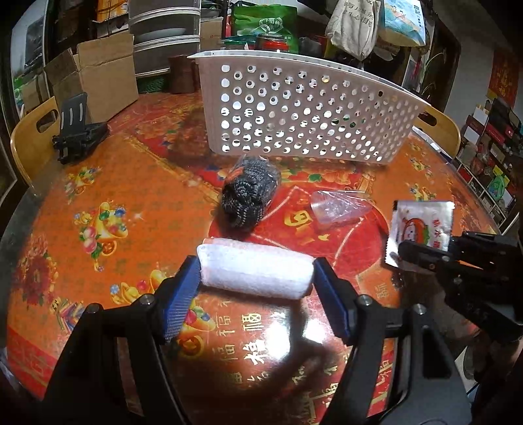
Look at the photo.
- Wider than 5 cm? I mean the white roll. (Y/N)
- N
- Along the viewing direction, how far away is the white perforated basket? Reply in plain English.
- Around 16.9 cm.
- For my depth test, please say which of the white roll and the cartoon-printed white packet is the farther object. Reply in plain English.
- I think the cartoon-printed white packet.
